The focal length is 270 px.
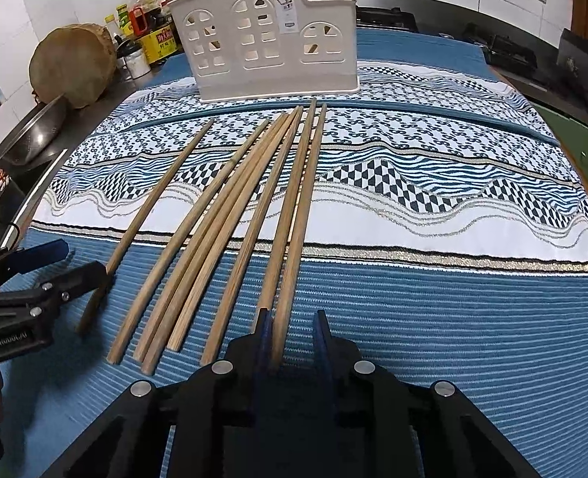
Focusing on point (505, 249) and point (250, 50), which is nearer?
point (505, 249)

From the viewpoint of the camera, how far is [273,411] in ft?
0.347

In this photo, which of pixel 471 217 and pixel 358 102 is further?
pixel 358 102

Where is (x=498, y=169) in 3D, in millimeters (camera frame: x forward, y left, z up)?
(171, -172, 60)

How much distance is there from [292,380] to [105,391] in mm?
119

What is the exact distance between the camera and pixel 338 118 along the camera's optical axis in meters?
0.226

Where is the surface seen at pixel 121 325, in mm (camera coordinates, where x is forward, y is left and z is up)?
(134, 107, -52)

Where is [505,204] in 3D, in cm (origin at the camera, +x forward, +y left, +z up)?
(15.3, -15.8, 2.8)

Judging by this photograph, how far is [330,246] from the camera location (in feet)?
0.503

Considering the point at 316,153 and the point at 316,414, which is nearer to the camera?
the point at 316,414

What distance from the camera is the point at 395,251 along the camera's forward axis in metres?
0.146

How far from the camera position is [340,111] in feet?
0.768

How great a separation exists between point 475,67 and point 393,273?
1.446 feet

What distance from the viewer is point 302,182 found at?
0.603 ft

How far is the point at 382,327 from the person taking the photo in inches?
4.85

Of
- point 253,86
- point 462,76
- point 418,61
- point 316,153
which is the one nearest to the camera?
point 316,153

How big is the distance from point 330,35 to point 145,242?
0.248 metres

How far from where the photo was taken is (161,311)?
5.39 inches

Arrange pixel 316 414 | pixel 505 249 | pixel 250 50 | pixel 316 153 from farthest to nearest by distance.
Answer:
pixel 250 50
pixel 316 153
pixel 505 249
pixel 316 414

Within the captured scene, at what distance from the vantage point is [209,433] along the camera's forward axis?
0.050m

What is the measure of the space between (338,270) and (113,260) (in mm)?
161

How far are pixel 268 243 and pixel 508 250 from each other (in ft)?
0.521

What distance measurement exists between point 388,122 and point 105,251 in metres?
0.269
